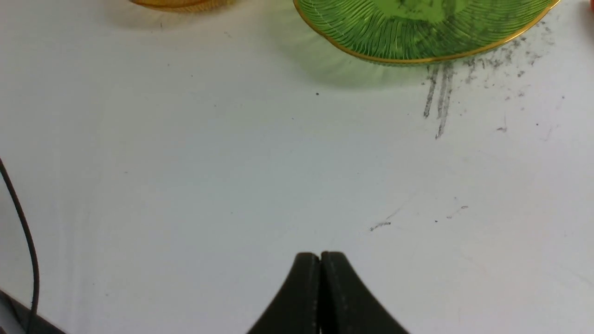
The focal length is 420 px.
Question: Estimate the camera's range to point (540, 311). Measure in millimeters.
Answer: 279 mm

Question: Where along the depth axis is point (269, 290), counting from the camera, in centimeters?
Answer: 33.2 cm

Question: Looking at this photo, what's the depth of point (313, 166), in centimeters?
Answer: 36.5 cm

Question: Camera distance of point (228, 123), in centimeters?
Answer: 40.8 cm

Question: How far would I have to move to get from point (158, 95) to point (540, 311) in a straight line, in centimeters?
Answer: 39.5 cm

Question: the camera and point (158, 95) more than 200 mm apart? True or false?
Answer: True

